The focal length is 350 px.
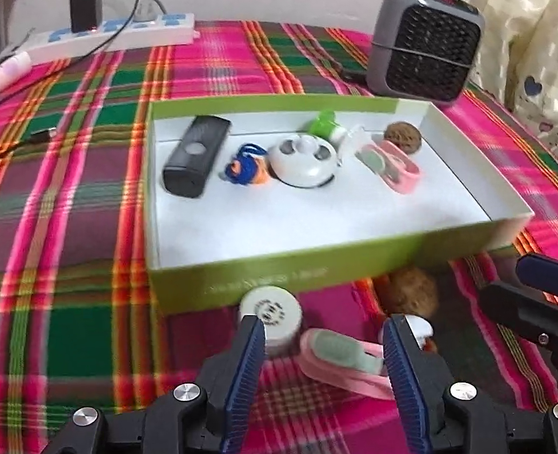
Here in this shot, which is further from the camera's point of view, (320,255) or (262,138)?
(262,138)

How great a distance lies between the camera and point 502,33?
0.566 m

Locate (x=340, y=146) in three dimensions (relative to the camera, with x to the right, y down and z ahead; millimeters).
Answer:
(42, -56, 237)

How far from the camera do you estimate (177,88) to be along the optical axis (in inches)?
12.23

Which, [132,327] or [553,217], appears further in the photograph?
[553,217]

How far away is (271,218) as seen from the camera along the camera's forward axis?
0.211m

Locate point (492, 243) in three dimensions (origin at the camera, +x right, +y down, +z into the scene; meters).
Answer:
(0.144, 0.011, 0.207)

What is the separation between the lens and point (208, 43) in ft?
1.341

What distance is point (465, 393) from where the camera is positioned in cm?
6.8

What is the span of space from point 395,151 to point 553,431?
23.2 centimetres

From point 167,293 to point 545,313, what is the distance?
159mm

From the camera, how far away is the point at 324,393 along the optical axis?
0.474ft

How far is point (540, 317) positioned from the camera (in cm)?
10.9

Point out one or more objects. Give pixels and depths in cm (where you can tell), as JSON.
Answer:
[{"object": "pink clip", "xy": [349, 361], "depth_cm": 13.5}, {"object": "plaid table", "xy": [38, 361], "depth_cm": 13.3}, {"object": "green tray", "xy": [267, 278], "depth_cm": 15.7}, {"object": "white jar", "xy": [271, 315]}]

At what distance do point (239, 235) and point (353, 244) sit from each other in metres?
0.070

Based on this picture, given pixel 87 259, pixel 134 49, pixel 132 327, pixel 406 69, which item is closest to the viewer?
pixel 132 327

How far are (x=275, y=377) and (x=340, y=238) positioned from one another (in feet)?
0.307

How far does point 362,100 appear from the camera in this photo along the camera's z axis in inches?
10.61
